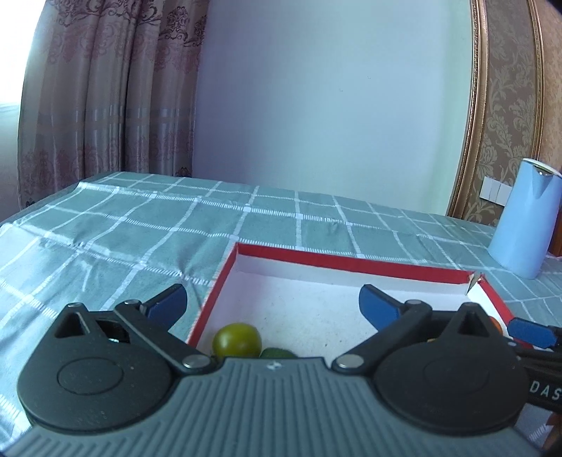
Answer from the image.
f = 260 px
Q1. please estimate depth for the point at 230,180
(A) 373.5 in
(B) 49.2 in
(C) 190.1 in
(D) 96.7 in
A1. B

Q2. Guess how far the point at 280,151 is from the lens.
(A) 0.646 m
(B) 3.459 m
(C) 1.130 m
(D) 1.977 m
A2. C

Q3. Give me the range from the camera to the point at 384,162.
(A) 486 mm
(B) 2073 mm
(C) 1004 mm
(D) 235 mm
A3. C

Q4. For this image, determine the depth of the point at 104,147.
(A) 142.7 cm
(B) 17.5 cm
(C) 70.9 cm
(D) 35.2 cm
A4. C

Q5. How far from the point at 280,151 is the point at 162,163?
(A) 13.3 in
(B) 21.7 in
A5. B

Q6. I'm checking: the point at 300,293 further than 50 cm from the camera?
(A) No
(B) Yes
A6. A

